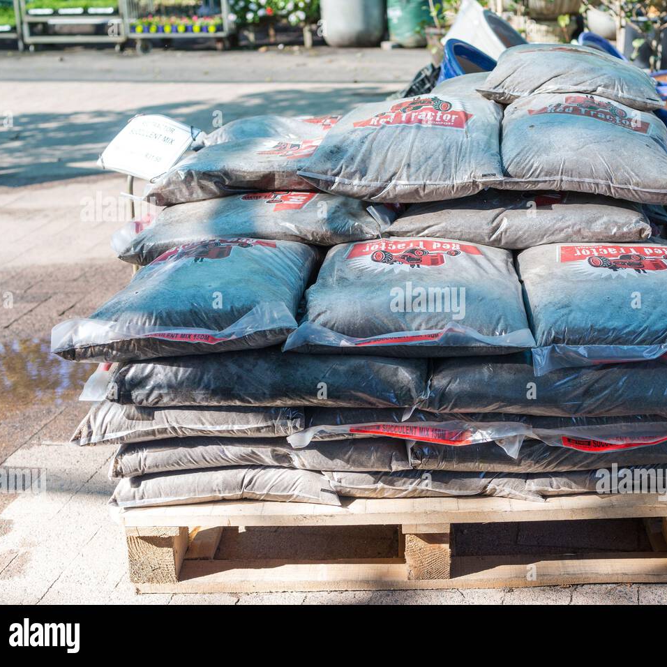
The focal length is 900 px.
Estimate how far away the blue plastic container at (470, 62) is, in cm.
545.7
